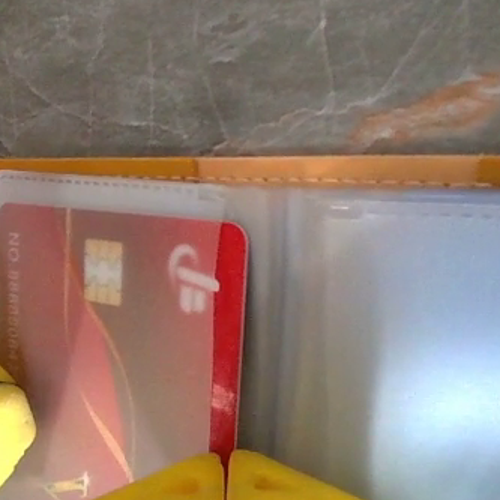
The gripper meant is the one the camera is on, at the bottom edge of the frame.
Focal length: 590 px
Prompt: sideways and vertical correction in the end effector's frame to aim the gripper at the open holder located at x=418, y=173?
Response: right by 2.5 centimetres / up by 4.9 centimetres

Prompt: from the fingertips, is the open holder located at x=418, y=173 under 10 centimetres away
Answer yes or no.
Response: yes

